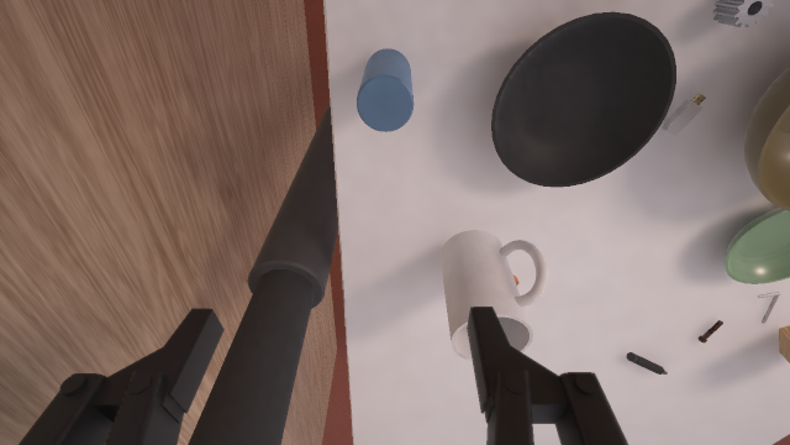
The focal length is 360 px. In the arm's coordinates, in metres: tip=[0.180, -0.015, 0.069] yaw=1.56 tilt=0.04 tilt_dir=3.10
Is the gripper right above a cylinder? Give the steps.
Cylinder: at (385, 92)
Where the gripper would land: (375, 109)
Offset right in the image ≈ 0.008 m
Offset up in the image ≈ 0.010 m
Image right, in the arm's axes = (cos(yaw), sin(yaw)) = (cos(1.56), sin(1.56)) = (0.011, 1.000)
Image up, in the arm's axes = (-sin(yaw), cos(yaw)) = (-1.000, 0.011)
Move = offset right × image right + offset up × image up = 0.008 × (0.011, 1.000) + 0.010 × (-1.000, 0.011) = (-0.010, 0.008) m
Target = tip + move = (0.180, -0.015) + (-0.010, 0.008) = (0.170, -0.007) m
Distance to move = √((-0.010)² + 0.008²) = 0.013 m
Lined up (within 0.02 m)? 0.013 < 0.02, so yes
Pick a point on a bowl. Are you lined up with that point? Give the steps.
Bowl: at (584, 99)
Where the gripper would land: (375, 109)
Offset right in the image ≈ 0.170 m
Offset up in the image ≈ -0.021 m (measured in the arm's xy plane; from this camera angle, the point appears above the landing spot)
Image right, in the arm's axes = (cos(yaw), sin(yaw)) = (cos(1.56), sin(1.56)) = (0.011, 1.000)
Image up, in the arm's axes = (-sin(yaw), cos(yaw)) = (-1.000, 0.011)
Move = offset right × image right + offset up × image up = 0.170 × (0.011, 1.000) + (-0.021) × (-1.000, 0.011) = (0.023, 0.170) m
Target = tip + move = (0.180, -0.015) + (0.023, 0.170) = (0.203, 0.155) m
Distance to move = √(0.023² + 0.170²) = 0.172 m
Lined up (within 0.02 m)? 0.172 ≥ 0.02, so no
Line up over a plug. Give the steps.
Plug: at (684, 114)
Where the gripper would land: (375, 109)
Offset right in the image ≈ 0.256 m
Offset up in the image ≈ -0.034 m
Image right, in the arm's axes = (cos(yaw), sin(yaw)) = (cos(1.56), sin(1.56)) = (0.011, 1.000)
Image up, in the arm's axes = (-sin(yaw), cos(yaw)) = (-1.000, 0.011)
Move = offset right × image right + offset up × image up = 0.256 × (0.011, 1.000) + (-0.034) × (-1.000, 0.011) = (0.037, 0.256) m
Target = tip + move = (0.180, -0.015) + (0.037, 0.256) = (0.217, 0.241) m
Distance to move = √(0.037² + 0.256²) = 0.259 m
Lined up before moving (within 0.02 m)? 0.259 ≥ 0.02, so no
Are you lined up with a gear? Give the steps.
Gear: at (741, 11)
Where the gripper would land: (375, 109)
Offset right in the image ≈ 0.250 m
Offset up in the image ≈ 0.043 m
Image right, in the arm's axes = (cos(yaw), sin(yaw)) = (cos(1.56), sin(1.56)) = (0.011, 1.000)
Image up, in the arm's axes = (-sin(yaw), cos(yaw)) = (-1.000, 0.011)
Move = offset right × image right + offset up × image up = 0.250 × (0.011, 1.000) + 0.043 × (-1.000, 0.011) = (-0.040, 0.250) m
Target = tip + move = (0.180, -0.015) + (-0.040, 0.250) = (0.140, 0.235) m
Distance to move = √((-0.040)² + 0.250²) = 0.253 m
Lined up (within 0.02 m)? 0.253 ≥ 0.02, so no
